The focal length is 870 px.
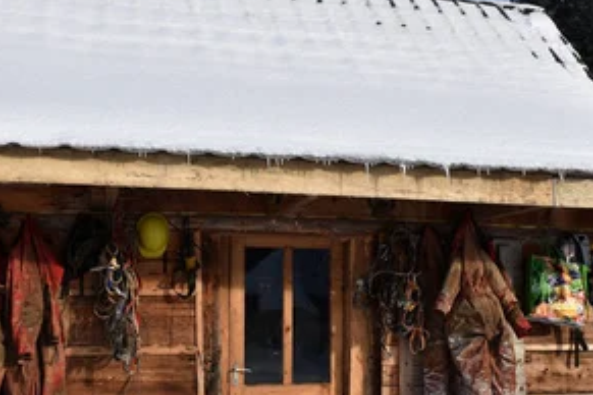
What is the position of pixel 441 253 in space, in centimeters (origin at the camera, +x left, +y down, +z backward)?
(-115, 45, -692)

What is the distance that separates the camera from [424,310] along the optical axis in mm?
6913

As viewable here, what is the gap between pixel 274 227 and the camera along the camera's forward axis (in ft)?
22.3

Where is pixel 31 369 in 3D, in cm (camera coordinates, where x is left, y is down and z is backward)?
(182, 118, -593)

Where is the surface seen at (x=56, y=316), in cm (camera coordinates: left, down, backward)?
(167, 83, -600)

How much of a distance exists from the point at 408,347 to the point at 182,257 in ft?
6.41

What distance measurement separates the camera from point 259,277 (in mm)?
6857

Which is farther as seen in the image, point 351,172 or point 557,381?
point 557,381

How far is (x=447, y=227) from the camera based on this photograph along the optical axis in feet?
23.2

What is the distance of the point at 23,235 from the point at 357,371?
275 centimetres

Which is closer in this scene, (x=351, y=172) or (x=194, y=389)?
(x=351, y=172)

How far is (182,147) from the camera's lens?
16.7 feet

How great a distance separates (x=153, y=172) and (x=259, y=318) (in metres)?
2.12

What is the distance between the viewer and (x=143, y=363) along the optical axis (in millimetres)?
6474

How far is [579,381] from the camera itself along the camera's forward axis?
741cm

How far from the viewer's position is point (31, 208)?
20.8 feet

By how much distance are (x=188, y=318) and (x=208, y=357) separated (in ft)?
1.10

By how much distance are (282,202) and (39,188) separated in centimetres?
178

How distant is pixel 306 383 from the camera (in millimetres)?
6862

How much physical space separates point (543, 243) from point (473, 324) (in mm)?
1122
